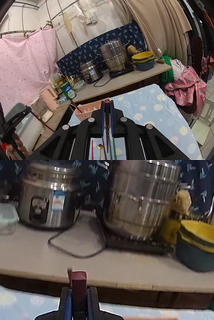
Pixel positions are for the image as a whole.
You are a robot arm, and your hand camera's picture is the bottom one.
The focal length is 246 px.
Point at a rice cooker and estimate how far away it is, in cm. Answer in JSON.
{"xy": [49, 199], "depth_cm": 91.3}
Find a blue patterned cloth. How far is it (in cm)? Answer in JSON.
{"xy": [6, 314], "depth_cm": 51.6}
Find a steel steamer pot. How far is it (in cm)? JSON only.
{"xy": [142, 201], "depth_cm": 84.6}
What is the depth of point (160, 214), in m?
0.896
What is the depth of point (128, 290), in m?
0.787
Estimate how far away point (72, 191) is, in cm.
95.8
